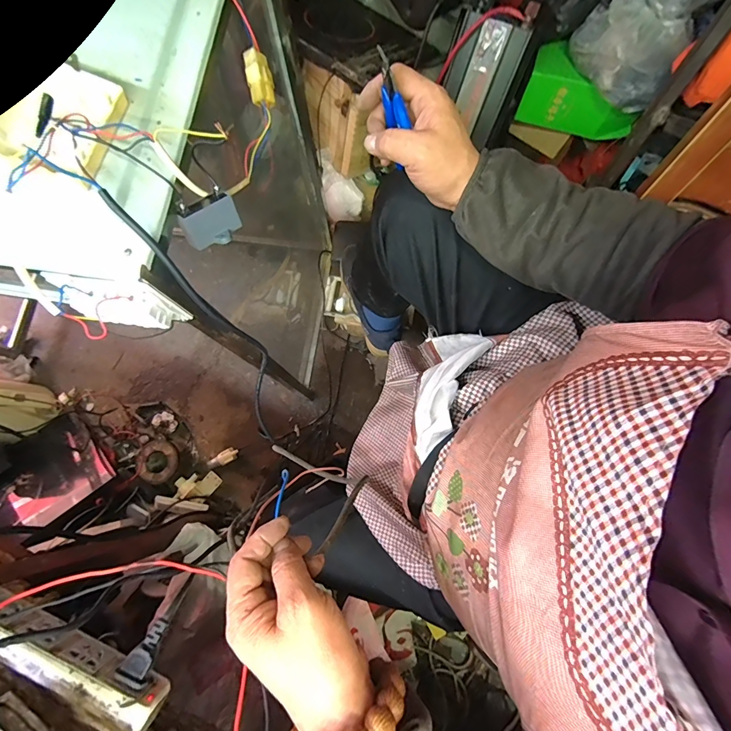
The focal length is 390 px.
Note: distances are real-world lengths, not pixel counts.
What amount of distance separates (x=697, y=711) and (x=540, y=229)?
1.169ft

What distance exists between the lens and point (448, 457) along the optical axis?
1.263ft

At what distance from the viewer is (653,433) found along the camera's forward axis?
0.177 meters

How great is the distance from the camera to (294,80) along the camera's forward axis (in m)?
0.593

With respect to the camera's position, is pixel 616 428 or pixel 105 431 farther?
pixel 105 431

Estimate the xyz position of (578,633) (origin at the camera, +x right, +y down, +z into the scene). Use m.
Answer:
(0.119, 0.150, 0.216)

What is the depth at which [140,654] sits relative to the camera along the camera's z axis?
0.321m

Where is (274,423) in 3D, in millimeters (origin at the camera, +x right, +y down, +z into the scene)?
(-255, 161, 1080)

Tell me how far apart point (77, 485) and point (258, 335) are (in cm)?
70.6

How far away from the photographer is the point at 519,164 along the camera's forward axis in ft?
1.231

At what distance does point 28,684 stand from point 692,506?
472 mm

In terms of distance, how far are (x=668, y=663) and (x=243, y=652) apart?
236mm

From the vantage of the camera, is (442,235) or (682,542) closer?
(682,542)

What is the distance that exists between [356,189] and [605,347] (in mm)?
990

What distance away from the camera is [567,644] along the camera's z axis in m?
0.219

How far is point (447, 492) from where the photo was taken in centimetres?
36.7

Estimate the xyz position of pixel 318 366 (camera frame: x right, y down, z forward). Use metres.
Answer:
(-0.131, 0.002, 1.091)

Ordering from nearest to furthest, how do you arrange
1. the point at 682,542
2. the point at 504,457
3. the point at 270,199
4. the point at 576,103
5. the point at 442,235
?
1. the point at 682,542
2. the point at 504,457
3. the point at 442,235
4. the point at 576,103
5. the point at 270,199

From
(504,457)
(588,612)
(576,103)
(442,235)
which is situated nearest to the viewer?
(588,612)

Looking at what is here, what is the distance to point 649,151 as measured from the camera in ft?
2.979

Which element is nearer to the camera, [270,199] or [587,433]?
[587,433]

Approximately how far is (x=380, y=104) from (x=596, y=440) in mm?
361

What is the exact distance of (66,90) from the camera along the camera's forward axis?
11.46 inches
